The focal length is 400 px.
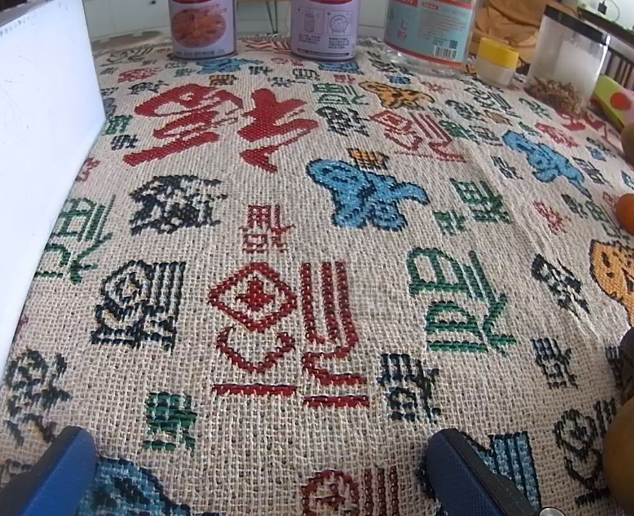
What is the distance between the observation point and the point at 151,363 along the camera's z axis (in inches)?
4.63

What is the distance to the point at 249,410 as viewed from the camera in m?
0.111

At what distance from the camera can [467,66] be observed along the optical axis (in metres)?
0.411

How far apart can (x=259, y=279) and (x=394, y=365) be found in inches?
2.31

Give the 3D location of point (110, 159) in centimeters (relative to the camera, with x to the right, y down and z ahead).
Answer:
(-11.5, -6.0, 20.3)

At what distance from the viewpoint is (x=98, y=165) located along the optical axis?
7.78 inches

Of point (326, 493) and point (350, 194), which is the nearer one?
point (326, 493)

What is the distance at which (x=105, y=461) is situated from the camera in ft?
0.304

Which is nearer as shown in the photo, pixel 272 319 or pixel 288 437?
pixel 288 437

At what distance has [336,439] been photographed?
0.108 metres

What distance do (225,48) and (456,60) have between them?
222 millimetres

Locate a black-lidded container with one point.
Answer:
[567, 59]

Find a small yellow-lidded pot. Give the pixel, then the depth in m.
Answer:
(497, 60), 0.364 m

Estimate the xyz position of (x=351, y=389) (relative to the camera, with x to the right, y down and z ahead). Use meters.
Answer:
(0.012, 0.041, 0.121)

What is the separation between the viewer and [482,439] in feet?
0.367

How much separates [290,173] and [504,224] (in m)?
0.114

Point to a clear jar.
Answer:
(435,13)

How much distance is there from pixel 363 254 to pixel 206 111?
6.26 inches

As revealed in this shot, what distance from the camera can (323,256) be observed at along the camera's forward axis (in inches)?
6.29

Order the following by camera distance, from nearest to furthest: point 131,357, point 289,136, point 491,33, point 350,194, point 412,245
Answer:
1. point 131,357
2. point 412,245
3. point 350,194
4. point 289,136
5. point 491,33
